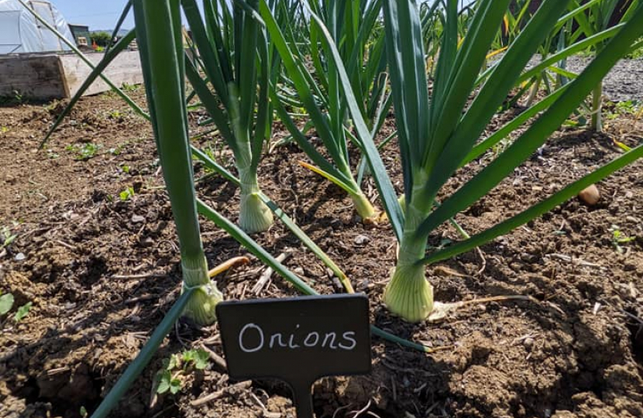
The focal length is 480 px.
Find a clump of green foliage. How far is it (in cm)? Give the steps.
Pixel: (180, 370)
Endpoints: (156, 389), (204, 351)
Span in pixels = √((204 − 156)² + (389 − 351)²) = 61 px
Real span ≈ 4.0 cm
Distance from the camera = focal length × real span / span in pixels = 480 × 4.0 / 61 = 31.5 cm
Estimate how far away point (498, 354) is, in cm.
31.2
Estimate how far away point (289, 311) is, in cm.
24.0
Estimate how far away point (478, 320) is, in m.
0.338
